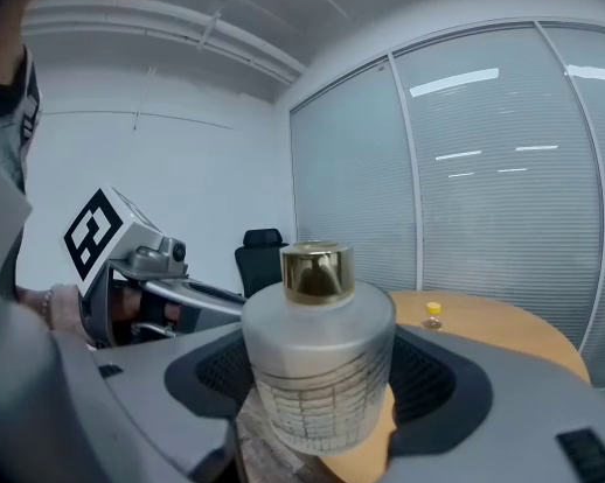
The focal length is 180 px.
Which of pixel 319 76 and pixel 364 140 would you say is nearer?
pixel 364 140

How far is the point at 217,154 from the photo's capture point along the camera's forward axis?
1448 millimetres

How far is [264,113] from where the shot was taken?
169.4cm

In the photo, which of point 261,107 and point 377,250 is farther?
point 261,107

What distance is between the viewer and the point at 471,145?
0.614 metres

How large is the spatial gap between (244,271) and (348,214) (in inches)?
39.83

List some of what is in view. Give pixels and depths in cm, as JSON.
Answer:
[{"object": "gold cap", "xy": [319, 271], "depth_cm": 6.3}, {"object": "container", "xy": [319, 368], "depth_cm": 5.2}]

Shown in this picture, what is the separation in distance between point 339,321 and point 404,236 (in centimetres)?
111.7

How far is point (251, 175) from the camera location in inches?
64.95

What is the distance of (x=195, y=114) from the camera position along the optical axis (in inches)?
50.39

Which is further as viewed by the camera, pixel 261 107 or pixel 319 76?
pixel 261 107

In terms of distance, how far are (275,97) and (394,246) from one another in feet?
6.782

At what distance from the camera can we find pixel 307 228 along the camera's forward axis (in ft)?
5.204

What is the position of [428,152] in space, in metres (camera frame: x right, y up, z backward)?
(0.718, 0.518, -0.800)

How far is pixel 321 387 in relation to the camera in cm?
5.4

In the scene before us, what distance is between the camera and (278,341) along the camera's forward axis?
0.180 feet

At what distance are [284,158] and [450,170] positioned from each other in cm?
144.7

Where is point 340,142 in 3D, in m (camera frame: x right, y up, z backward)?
(0.282, 0.760, -1.218)
